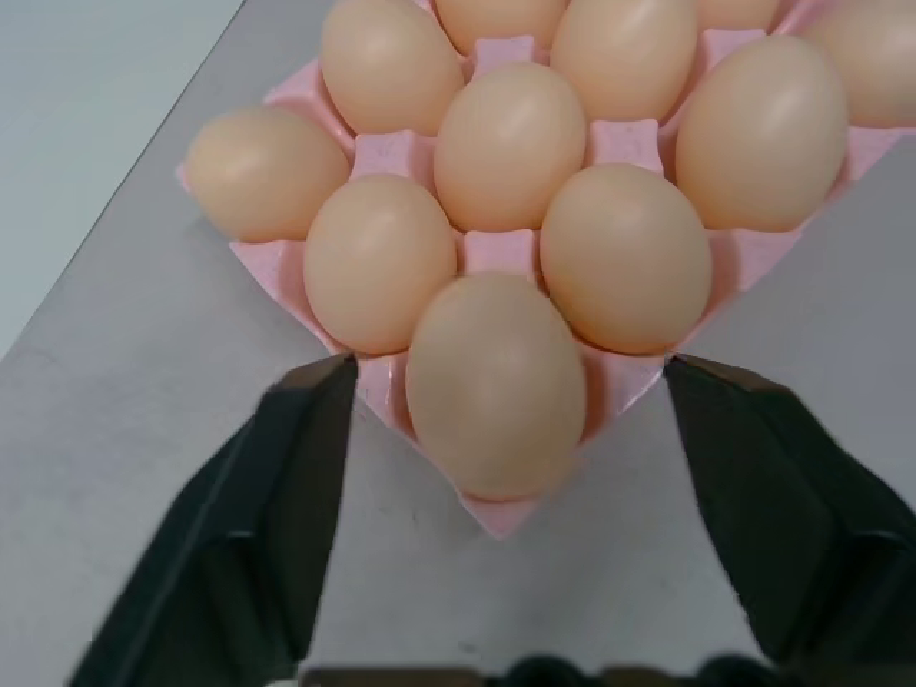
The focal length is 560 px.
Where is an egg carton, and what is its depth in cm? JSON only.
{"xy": [500, 252], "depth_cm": 13.3}
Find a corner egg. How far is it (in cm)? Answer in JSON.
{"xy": [495, 384], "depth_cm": 10.2}
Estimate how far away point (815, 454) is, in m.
0.07
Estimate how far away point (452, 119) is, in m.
0.14
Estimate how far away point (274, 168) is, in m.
0.14
